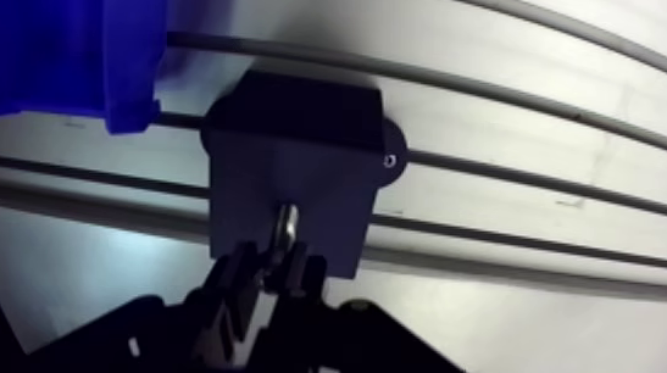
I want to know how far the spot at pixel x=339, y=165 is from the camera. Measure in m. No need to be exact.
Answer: 0.20 m
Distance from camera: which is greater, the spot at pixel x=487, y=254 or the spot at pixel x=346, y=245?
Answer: the spot at pixel x=487, y=254
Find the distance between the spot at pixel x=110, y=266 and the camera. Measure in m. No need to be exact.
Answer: 0.32 m
